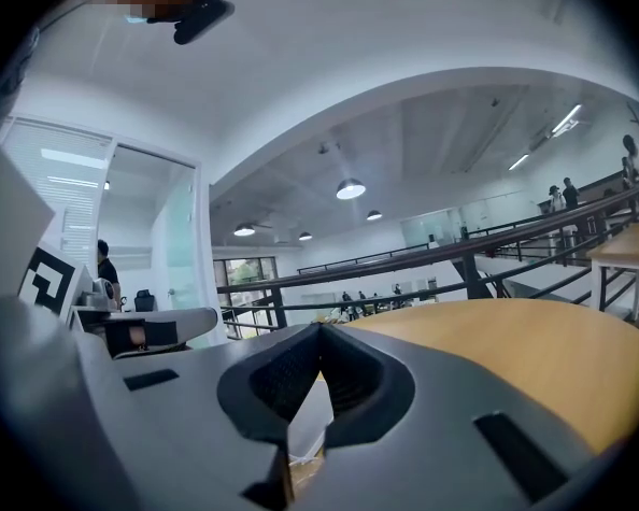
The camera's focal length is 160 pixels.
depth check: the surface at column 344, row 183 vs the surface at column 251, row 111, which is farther The surface at column 344, row 183
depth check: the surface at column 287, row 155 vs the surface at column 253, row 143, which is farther The surface at column 287, row 155
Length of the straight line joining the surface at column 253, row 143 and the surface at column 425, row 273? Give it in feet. Roughly 19.6 ft
